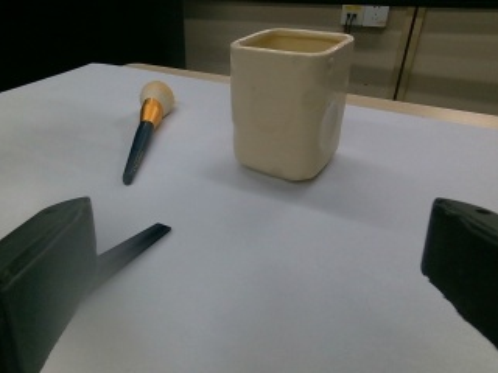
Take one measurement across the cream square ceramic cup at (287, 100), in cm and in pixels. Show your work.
Actual span ≈ 13.3 cm
Edges: (281, 177), (293, 30)
Span in pixels = √((293 - 281)² + (177 - 30)²) = 147 px
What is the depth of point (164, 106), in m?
0.41
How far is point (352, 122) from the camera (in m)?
0.39
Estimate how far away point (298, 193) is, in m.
0.28
